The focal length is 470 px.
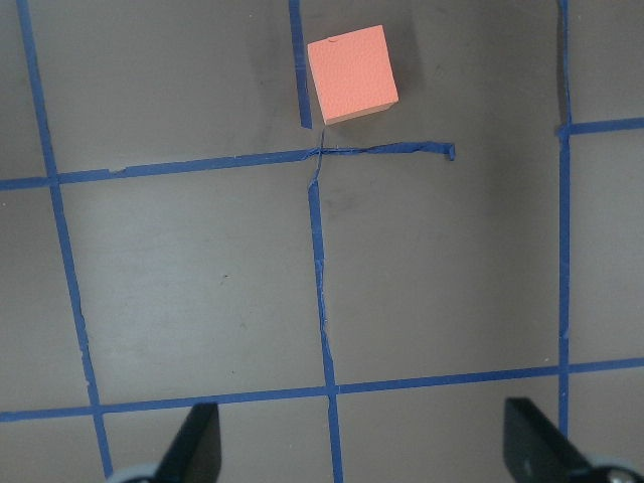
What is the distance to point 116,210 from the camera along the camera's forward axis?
44.2cm

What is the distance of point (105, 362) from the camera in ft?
1.546

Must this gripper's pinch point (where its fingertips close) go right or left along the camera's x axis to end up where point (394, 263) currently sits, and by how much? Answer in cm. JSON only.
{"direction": "right", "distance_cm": 5.7}

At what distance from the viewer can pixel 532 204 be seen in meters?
0.441

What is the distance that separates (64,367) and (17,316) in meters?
0.069

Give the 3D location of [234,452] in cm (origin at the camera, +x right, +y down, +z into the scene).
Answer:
(-9.3, 22.0, 49.1)

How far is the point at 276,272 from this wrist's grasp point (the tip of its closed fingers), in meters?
0.300

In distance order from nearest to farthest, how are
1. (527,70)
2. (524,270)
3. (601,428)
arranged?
(527,70) < (524,270) < (601,428)

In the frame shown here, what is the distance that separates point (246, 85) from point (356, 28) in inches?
4.33

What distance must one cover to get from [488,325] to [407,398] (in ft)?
0.366

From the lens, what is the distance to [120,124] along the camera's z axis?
1.399ft

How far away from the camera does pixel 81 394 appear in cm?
47.8

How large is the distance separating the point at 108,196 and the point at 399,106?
0.284m

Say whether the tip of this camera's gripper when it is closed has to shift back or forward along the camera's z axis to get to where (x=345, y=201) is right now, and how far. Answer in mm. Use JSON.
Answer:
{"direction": "forward", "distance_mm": 280}

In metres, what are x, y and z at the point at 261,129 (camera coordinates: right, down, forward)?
(-0.057, -0.104, 0.428)

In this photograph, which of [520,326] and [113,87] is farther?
[520,326]

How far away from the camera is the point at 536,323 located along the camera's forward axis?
463 millimetres

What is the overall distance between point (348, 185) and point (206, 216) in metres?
0.137

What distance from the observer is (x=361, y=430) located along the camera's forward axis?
486mm

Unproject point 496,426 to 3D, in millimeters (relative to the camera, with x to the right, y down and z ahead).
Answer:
(180, 190, 485)

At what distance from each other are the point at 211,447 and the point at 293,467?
40.1 cm

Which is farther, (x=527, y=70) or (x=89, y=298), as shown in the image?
(x=89, y=298)

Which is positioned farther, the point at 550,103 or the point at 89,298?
the point at 89,298

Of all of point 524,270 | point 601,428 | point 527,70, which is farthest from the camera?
point 601,428

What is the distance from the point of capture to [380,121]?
426 mm

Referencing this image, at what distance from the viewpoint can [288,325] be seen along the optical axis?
0.464 meters

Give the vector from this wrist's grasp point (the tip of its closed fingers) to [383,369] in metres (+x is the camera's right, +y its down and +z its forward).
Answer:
(0.049, 0.071, 0.312)
